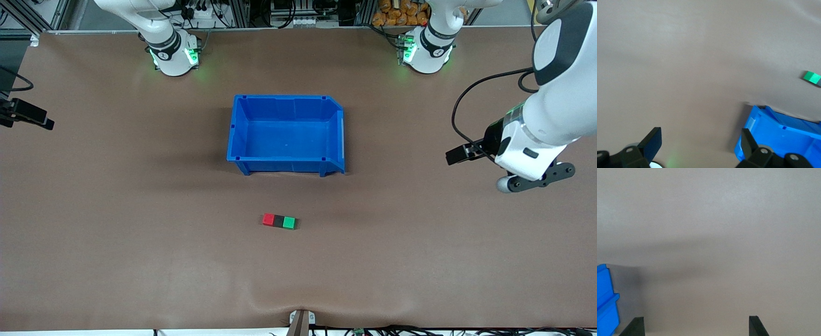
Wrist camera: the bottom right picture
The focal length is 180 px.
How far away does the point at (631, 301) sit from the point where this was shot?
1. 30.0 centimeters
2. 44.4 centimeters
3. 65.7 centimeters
3
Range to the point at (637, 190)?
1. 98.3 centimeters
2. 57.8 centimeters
2
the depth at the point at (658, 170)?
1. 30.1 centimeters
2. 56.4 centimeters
2
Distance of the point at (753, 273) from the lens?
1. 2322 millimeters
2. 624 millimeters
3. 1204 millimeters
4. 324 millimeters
2
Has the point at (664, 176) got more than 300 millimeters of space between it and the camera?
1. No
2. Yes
2
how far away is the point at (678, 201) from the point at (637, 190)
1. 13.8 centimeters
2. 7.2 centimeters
1
